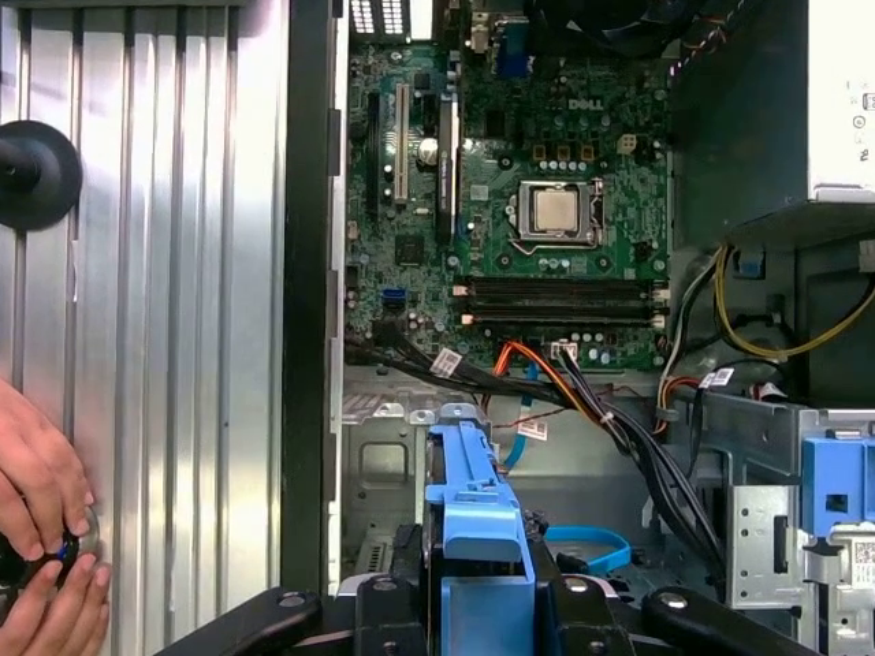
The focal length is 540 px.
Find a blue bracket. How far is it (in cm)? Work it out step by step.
Pixel: (487, 611)
Opposite edges: (443, 544), (524, 535)
Size in the image = sqrt((524 - 443)**2 + (544 - 535)**2) = 81 px
Real size ~ 2.0 cm
Distance = focal length * real size / size in the image = 540 * 2.0 / 81 = 13.3 cm
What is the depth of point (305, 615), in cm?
10.5
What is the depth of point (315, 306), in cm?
24.7
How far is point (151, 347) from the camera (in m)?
0.416
